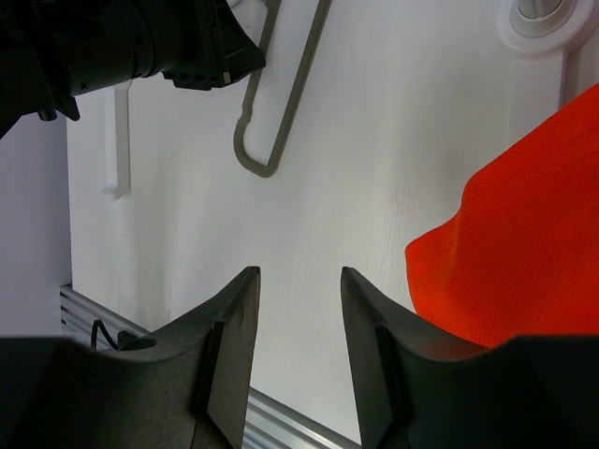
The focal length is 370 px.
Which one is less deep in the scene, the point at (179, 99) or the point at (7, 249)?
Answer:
Measured from the camera, the closer of the point at (179, 99) and the point at (7, 249) is the point at (179, 99).
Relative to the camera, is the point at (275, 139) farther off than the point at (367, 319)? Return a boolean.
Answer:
True
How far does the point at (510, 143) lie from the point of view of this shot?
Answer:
Seen from the camera, the point at (510, 143) lies at a depth of 0.279 metres.
